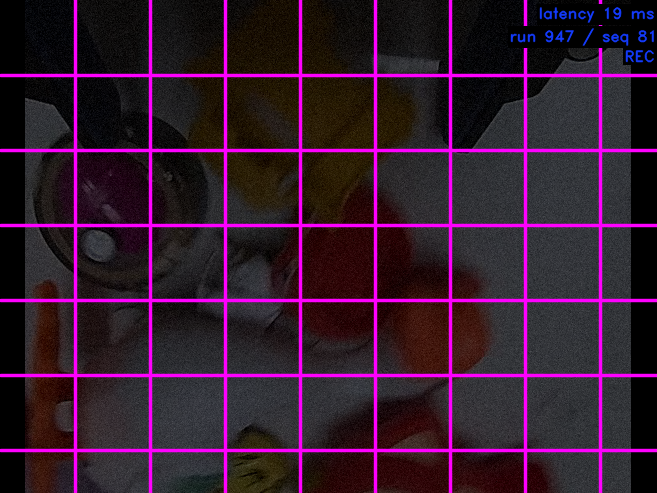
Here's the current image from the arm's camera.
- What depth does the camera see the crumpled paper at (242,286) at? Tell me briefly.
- 12.4 cm, roughly.
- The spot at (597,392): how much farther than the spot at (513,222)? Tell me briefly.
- The spot at (597,392) is 2.5 cm farther back.
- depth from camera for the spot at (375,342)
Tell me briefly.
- It's 12.0 cm away.
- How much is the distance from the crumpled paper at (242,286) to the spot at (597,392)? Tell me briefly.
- Straight line: 13.4 cm.
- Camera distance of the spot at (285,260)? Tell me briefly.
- About 12.1 cm from the camera.
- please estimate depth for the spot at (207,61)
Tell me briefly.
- Somewhere near 10.9 cm.
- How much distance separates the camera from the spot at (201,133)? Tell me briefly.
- Around 11.3 cm.
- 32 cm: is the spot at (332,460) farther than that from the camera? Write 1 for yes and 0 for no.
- 0
